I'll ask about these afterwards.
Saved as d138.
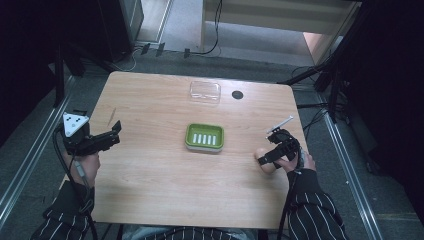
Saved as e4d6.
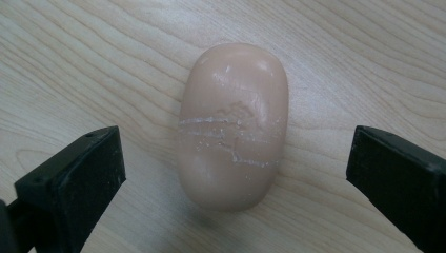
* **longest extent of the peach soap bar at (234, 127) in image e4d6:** 9 centimeters
